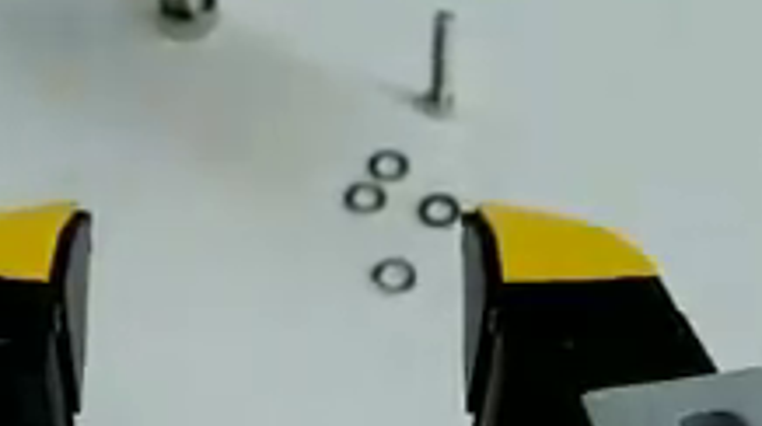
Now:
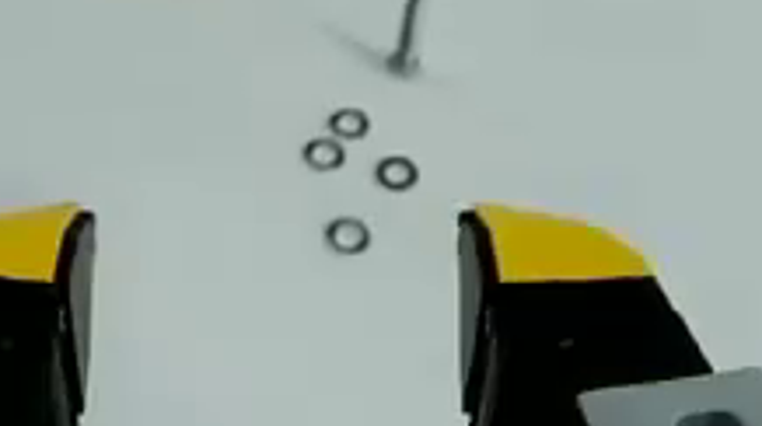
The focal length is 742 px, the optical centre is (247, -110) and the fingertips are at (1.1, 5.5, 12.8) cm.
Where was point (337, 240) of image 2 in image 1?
[381, 280]
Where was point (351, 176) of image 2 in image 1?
[393, 217]
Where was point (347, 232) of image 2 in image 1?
[393, 272]
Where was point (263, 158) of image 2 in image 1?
[300, 206]
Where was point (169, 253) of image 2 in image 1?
[211, 303]
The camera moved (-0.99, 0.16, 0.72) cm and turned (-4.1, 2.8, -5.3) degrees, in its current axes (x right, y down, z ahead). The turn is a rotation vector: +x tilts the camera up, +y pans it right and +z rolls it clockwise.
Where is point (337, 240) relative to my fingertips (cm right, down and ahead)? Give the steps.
Match in image 1: (381, 280)
Lens distortion: too large to triangulate
Estimated depth: about 27.8 cm
Right of the camera: about 3.7 cm
Down from the camera: about 14.4 cm
From the fingertips = (right, down, depth) - fingertips = (3.7, 14.4, 27.8) - (1.1, 5.5, 12.8) = (2.6, 8.9, 15.0) cm
Between the fingers? no
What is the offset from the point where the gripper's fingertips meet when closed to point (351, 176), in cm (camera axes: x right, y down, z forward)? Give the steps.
Match in image 1: (393, 217)
Lens distortion: too large to triangulate
Estimated depth: about 30.5 cm
Right of the camera: about 4.5 cm
Down from the camera: about 12.5 cm
From the fingertips = (right, down, depth) - fingertips = (4.5, 12.5, 30.5) - (1.1, 5.5, 12.8) = (3.4, 7.0, 17.7) cm
Between the fingers? no
